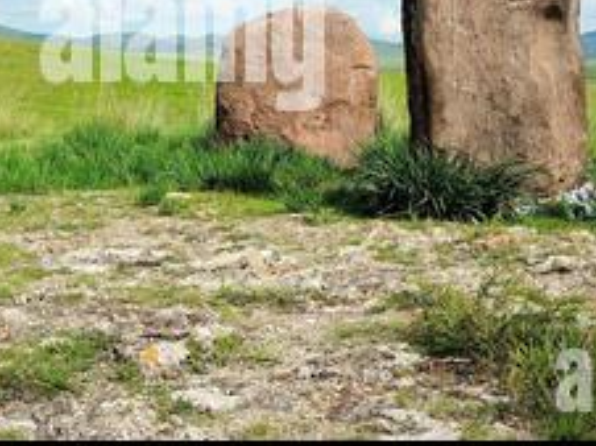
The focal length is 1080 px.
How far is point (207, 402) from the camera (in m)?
5.555
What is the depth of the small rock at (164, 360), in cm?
617.2
